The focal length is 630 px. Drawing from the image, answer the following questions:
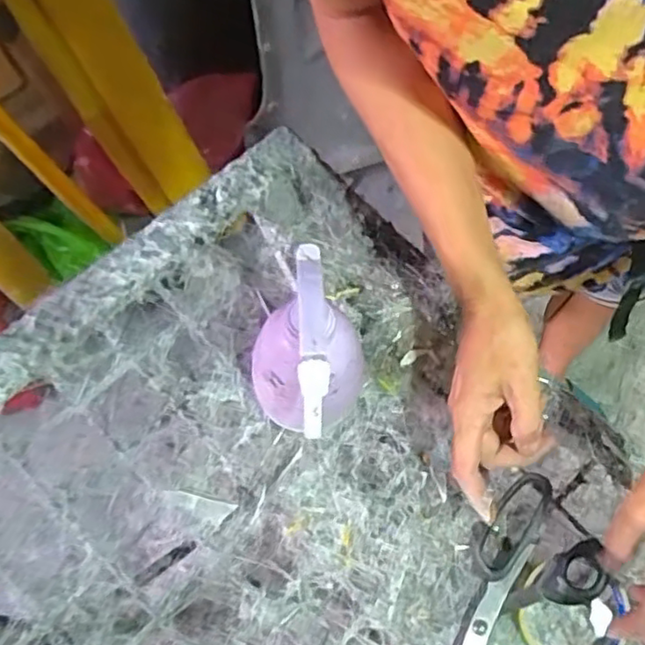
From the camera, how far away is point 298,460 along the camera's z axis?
514 millimetres

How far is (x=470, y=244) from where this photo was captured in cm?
42.2

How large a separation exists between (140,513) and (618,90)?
1.425ft

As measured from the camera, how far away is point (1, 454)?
51.4 centimetres

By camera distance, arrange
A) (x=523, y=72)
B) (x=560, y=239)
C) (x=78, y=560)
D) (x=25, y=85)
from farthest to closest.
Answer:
(x=25, y=85), (x=560, y=239), (x=78, y=560), (x=523, y=72)

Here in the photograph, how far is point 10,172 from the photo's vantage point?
139.0 centimetres

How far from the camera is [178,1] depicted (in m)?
1.250

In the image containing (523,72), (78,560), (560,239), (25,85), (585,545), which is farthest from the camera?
(25,85)

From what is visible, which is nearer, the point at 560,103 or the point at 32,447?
the point at 560,103

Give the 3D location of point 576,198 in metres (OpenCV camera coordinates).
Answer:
(0.179, -0.088, 0.427)

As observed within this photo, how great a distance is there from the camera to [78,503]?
506 mm

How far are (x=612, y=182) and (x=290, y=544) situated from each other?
13.89 inches

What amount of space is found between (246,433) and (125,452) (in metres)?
0.092

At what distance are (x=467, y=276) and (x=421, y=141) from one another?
0.095 metres

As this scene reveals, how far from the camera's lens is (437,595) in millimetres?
473

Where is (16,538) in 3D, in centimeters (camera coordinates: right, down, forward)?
(-22.0, 16.0, 49.9)

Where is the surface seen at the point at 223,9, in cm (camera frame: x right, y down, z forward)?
(-18.5, -62.2, 134.1)

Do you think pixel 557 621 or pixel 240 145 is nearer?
pixel 557 621

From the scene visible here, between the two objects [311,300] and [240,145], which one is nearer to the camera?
[311,300]

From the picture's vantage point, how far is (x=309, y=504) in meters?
0.504

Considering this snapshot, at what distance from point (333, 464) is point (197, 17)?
1.081 m

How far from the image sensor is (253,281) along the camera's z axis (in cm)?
56.3

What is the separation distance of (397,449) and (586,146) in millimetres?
277
